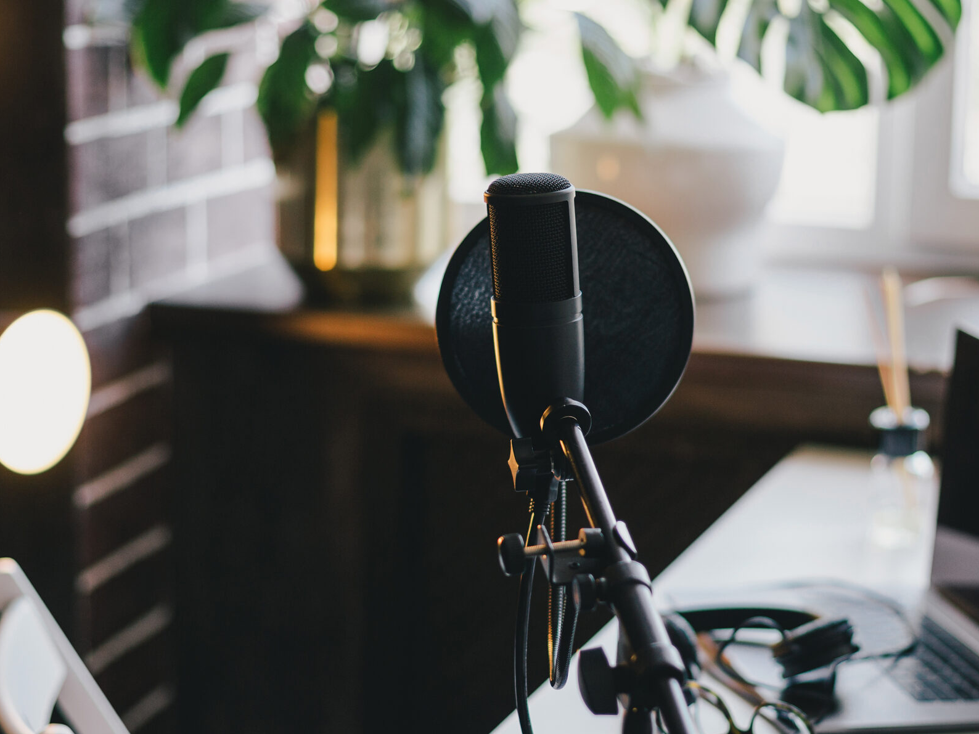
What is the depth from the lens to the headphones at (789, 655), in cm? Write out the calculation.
Opposite edges: (665, 622), (836, 672)
Actual size across the line of sight: about 13.5 cm
Size in the image = sqrt((836 - 665)^2 + (672 - 622)^2) = 178 px
Focal length: about 1470 px
Depth = focal length * actual size / size in the image = 1470 * 13.5 / 178 = 111.5 cm
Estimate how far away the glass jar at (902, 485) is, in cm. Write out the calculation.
Opposite edges: (906, 408), (906, 547)
Actual size across the line of sight: about 14.0 cm
Size in the image = 547 - 408 = 139 px
Depth = focal length * actual size / size in the image = 1470 * 14.0 / 139 = 148.1 cm
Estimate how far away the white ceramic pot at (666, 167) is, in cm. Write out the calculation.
Opposite edges: (560, 130), (748, 288)
Actual size across the line of sight: about 31.2 cm
Size in the image = sqrt((748 - 560)^2 + (288 - 130)^2) = 246 px
Depth = focal length * actual size / size in the image = 1470 * 31.2 / 246 = 186.4 cm
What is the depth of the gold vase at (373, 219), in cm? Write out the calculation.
Opposite edges: (328, 110), (328, 305)
Actual size across the line of sight: about 24.5 cm
Size in the image = 305 - 110 = 195 px
Depth = focal length * actual size / size in the image = 1470 * 24.5 / 195 = 184.7 cm
